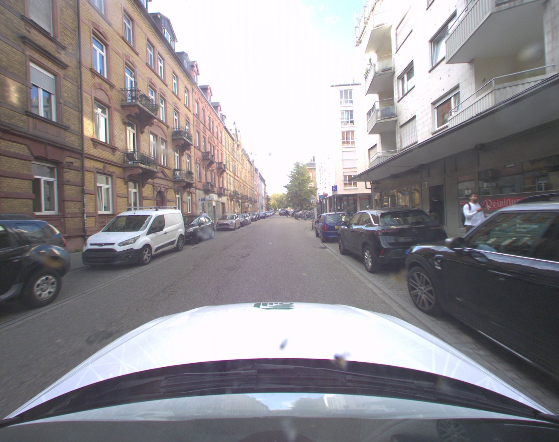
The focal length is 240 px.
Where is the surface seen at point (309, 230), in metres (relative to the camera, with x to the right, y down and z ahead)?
(2.24, 0.67, 18.51)

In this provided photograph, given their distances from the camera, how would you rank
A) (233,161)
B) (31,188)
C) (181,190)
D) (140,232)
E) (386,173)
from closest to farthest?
(140,232)
(31,188)
(386,173)
(181,190)
(233,161)

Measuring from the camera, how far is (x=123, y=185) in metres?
13.7

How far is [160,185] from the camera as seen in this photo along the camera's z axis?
17913 millimetres

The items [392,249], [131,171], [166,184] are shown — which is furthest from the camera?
[166,184]

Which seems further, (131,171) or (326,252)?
(131,171)

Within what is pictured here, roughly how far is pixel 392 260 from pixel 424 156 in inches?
292

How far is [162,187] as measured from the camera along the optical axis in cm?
1826

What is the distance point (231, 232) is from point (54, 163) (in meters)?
12.4

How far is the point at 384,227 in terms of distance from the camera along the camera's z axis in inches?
222

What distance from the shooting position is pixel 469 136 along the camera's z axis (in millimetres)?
8032

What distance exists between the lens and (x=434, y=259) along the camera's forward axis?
335cm

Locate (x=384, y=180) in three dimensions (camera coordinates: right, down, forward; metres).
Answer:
(7.35, -2.81, 17.35)

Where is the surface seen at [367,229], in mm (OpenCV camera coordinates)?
(2089, 194, 5942)

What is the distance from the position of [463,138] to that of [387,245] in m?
5.56

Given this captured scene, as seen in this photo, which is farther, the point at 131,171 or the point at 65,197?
the point at 131,171

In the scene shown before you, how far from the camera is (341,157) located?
32.8m

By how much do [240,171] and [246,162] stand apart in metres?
9.17

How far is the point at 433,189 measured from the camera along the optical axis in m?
12.3

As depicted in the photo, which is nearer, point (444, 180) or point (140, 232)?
point (140, 232)

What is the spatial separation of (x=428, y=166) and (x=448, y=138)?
4283 mm

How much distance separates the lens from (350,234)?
292 inches

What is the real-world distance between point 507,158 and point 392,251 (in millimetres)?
6020
